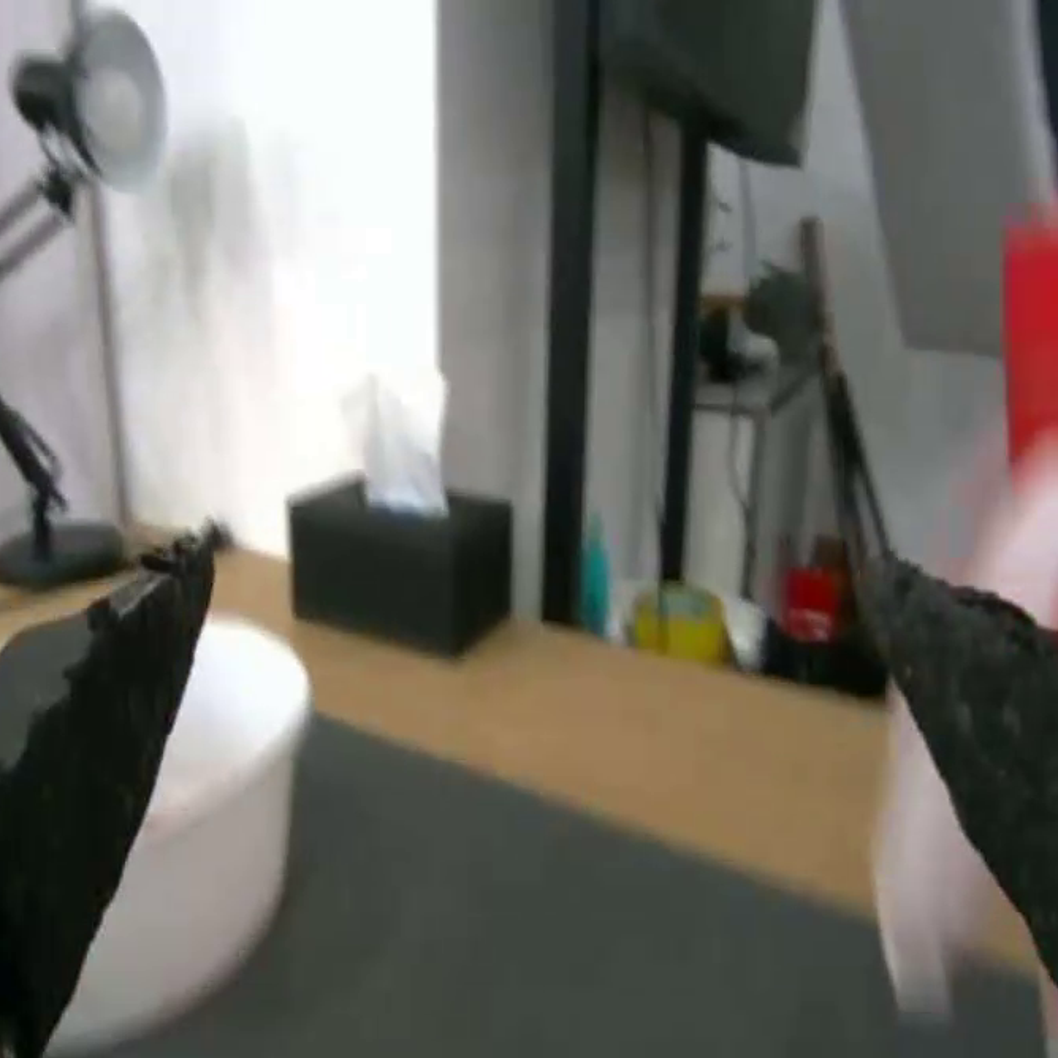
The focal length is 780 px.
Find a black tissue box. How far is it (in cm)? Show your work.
Location: (396, 575)
Edges: (290, 550), (511, 582)
Apparent span = sqrt((511 - 290)**2 + (582 - 550)**2) = 223 px
Physical span ~ 23.1 cm
Depth = focal length * physical span / apparent span = 780 * 23.1 / 223 = 80.8 cm
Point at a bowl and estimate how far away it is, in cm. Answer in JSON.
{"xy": [200, 889], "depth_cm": 38.2}
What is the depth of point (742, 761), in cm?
59.4
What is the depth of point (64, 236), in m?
1.030
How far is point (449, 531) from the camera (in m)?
0.724
